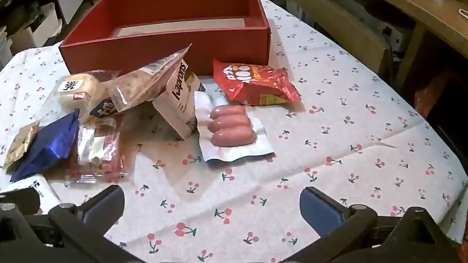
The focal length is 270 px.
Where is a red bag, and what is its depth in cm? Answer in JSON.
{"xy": [255, 83], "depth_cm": 29.6}
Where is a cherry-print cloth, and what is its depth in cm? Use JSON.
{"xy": [336, 128], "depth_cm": 27.8}
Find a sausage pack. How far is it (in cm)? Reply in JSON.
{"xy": [233, 126], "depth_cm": 27.4}
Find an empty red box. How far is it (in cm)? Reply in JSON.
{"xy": [170, 43], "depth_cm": 32.1}
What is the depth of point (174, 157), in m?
0.27
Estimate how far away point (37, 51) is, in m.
0.47
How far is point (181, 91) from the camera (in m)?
0.26
